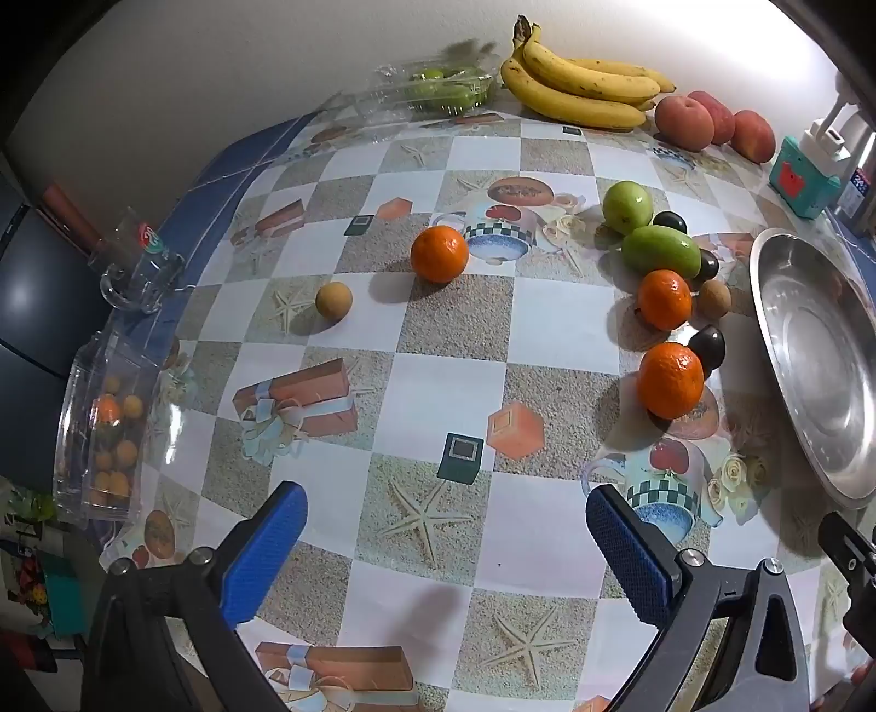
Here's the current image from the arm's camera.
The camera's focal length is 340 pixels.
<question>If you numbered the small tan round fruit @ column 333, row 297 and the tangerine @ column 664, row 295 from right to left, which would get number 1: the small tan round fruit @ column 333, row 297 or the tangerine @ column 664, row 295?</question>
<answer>the tangerine</answer>
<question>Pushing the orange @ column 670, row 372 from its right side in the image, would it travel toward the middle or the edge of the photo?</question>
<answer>the middle</answer>
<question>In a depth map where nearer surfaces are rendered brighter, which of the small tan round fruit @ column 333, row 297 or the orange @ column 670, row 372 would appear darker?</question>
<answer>the small tan round fruit</answer>
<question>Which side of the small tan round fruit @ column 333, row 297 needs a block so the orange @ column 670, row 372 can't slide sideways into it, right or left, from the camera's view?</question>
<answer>right</answer>
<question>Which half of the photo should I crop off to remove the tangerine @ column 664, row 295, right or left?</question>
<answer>right</answer>
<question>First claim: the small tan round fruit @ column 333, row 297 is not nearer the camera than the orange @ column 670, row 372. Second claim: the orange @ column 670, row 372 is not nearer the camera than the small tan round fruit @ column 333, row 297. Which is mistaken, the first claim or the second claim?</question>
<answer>the second claim</answer>
